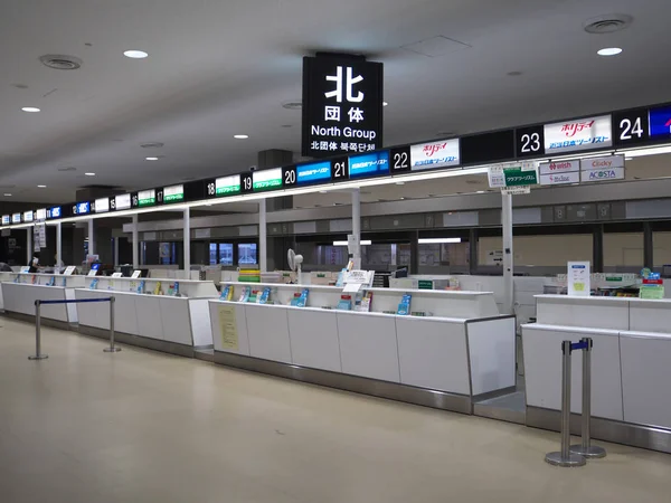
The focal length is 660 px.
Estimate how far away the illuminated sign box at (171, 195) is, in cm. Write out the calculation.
Edge pixels: (162, 194), (183, 194)
True span ≈ 37.0 cm
Apparent span = 183 - 162 = 21 px
Distance from the camera = focal length · true span / apparent span = 660 · 37.0 / 21 = 1162.9 cm
